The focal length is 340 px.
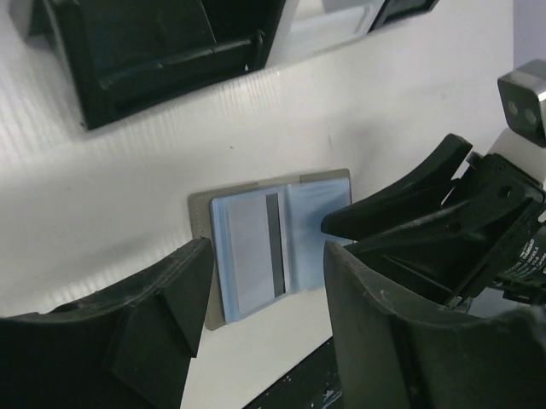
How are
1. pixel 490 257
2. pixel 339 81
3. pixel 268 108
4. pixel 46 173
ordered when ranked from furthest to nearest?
1. pixel 339 81
2. pixel 268 108
3. pixel 490 257
4. pixel 46 173

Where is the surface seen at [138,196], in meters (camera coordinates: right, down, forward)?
(-0.086, -0.007, 0.208)

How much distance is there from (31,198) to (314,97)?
22.3 centimetres

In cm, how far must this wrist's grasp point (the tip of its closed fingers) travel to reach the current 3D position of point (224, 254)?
9.9

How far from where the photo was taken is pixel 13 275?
171 mm

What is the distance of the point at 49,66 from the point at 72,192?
2.66 inches

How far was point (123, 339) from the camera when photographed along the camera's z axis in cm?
6.7

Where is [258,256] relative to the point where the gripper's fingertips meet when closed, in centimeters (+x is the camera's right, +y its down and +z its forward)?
(-0.9, 2.2, 11.0)

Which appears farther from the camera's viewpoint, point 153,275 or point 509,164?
point 509,164

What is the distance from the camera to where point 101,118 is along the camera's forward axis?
15.9cm

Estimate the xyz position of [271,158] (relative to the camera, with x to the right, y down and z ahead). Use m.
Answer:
(-0.004, -0.040, 0.272)

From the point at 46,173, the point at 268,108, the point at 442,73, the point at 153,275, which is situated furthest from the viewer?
the point at 442,73

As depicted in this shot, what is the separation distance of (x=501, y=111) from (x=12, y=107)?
0.680 metres

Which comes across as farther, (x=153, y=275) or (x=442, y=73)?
(x=442, y=73)

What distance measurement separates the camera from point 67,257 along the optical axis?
0.611ft

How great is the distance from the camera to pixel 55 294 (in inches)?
7.26

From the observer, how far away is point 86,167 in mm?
189

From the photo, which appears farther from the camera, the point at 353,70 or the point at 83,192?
the point at 353,70

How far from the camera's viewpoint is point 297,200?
280 mm

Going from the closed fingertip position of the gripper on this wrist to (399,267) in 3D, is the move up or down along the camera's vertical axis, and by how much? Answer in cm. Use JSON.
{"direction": "down", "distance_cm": 2.3}

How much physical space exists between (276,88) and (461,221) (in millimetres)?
167

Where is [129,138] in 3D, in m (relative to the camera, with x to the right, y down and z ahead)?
(-0.089, -0.042, 0.201)

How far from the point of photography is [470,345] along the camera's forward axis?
4.1 centimetres

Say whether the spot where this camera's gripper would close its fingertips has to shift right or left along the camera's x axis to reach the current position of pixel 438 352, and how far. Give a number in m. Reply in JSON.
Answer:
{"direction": "right", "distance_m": 0.028}

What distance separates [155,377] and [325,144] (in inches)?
10.15

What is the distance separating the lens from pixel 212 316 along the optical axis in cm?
24.7

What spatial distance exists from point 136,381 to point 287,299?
23.1cm
